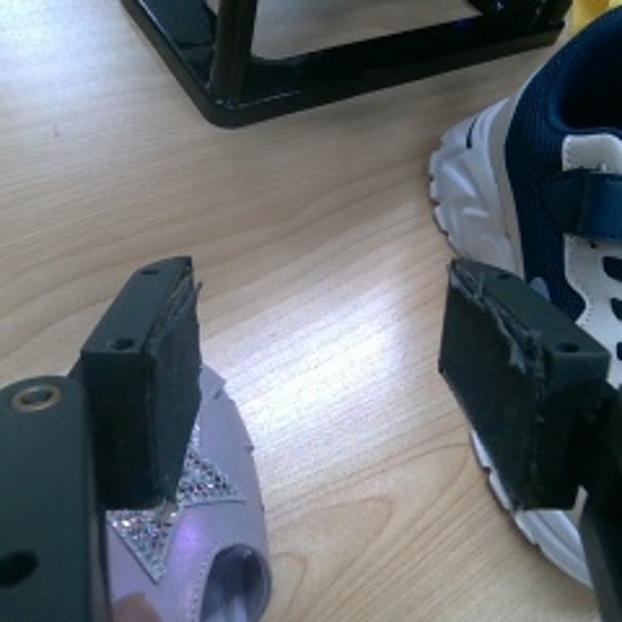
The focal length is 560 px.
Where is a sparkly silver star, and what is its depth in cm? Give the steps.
Pixel: (146, 527)
Edge pixels: (131, 547), (216, 467)
Span in the image = √((216 - 131)² + (547 - 467)²) = 117 px
True span ≈ 2.8 cm
Distance = focal length · true span / span in the image = 560 · 2.8 / 117 = 13.4 cm
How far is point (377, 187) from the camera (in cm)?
27.6
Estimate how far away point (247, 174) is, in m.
0.265
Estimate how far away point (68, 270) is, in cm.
22.0
